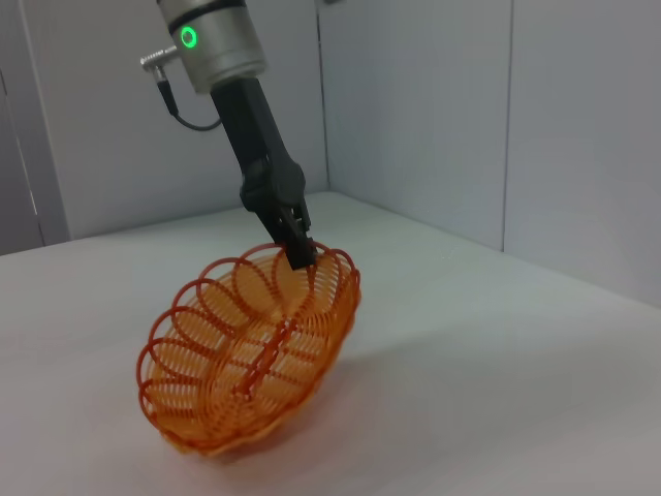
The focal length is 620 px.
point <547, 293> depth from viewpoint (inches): 22.6
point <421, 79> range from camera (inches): 28.8
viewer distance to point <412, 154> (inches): 30.8
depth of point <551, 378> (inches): 17.4
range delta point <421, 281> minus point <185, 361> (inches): 8.1
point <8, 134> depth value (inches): 39.6
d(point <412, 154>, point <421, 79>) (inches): 3.7
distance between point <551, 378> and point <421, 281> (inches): 7.8
